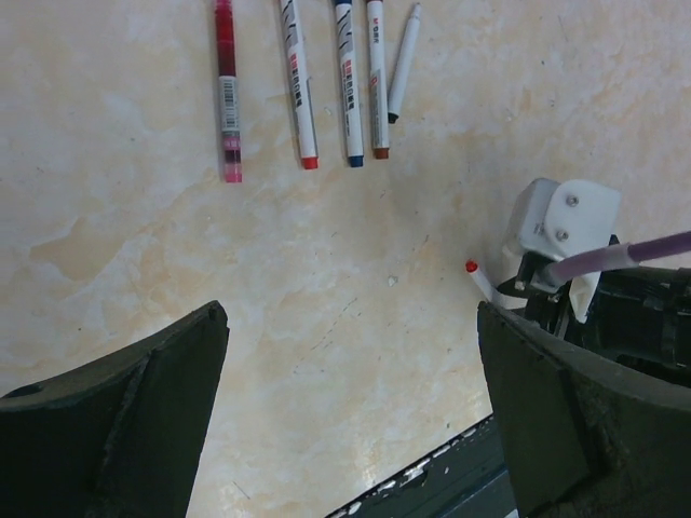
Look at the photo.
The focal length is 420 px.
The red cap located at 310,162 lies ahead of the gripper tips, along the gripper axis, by 13.5 centimeters.
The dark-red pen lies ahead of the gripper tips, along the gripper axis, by 14.8 centimeters.
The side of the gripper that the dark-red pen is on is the left.
